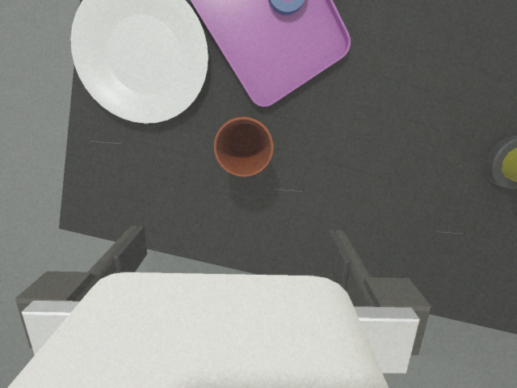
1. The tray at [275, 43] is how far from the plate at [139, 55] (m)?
0.211 m
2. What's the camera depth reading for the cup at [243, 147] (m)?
0.506 m
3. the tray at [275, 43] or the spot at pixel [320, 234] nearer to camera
The tray at [275, 43]
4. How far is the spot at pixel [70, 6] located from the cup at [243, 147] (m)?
1.138 m
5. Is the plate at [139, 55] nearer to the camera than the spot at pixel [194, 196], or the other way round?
The plate at [139, 55]
